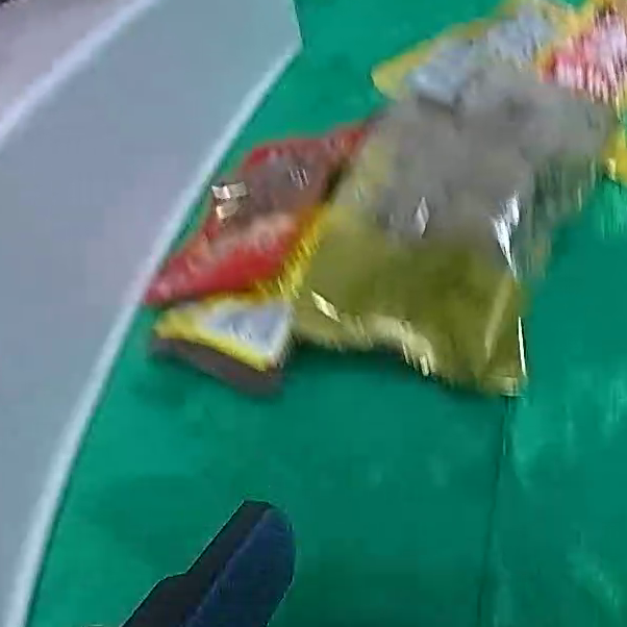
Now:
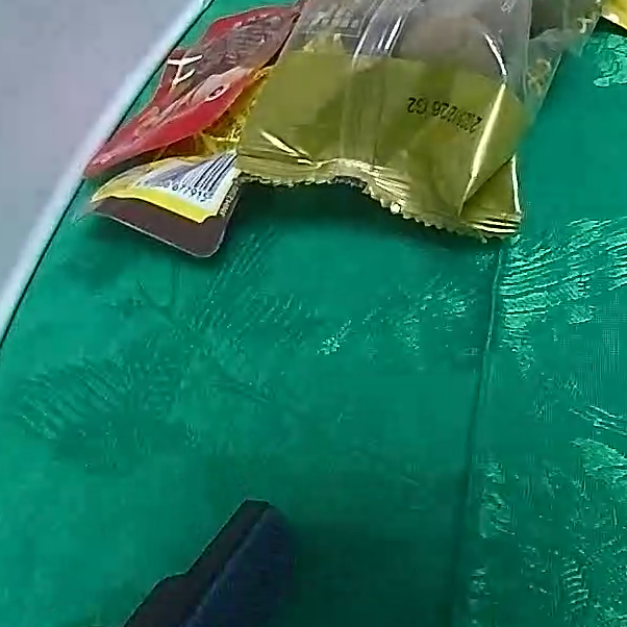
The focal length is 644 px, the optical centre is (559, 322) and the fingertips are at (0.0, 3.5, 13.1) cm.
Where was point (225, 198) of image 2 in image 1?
[280, 350]
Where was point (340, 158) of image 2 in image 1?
[379, 326]
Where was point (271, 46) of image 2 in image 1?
[309, 193]
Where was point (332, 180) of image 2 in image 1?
[374, 345]
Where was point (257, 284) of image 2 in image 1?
[311, 422]
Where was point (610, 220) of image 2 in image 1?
[600, 371]
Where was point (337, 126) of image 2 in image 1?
[376, 298]
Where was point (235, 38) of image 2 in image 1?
[274, 173]
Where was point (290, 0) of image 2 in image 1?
[321, 134]
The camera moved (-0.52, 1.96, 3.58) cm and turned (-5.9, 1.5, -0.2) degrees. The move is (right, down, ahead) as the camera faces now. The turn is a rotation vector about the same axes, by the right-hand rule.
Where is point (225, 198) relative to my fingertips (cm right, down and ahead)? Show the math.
Match in image 1: (280, 350)
Lens distortion: too large to triangulate
Depth by eye ≈ 14.5 cm
Right of the camera ≈ -8.5 cm
Down from the camera ≈ -3.2 cm
From the fingertips = (right, down, depth) - fingertips = (-8.5, -3.2, 14.5) - (0.0, 3.5, 13.1) = (-8.5, -6.7, 1.4) cm
If I closed now, would that point be between the fingertips? no
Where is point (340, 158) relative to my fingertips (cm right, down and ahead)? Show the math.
Match in image 1: (379, 326)
Lens distortion: too large to triangulate
Depth by eye ≈ 14.3 cm
Right of the camera ≈ -5.2 cm
Down from the camera ≈ -3.9 cm
From the fingertips = (right, down, depth) - fingertips = (-5.2, -3.9, 14.3) - (0.0, 3.5, 13.1) = (-5.2, -7.4, 1.2) cm
If I closed now, would that point be between the fingertips? no
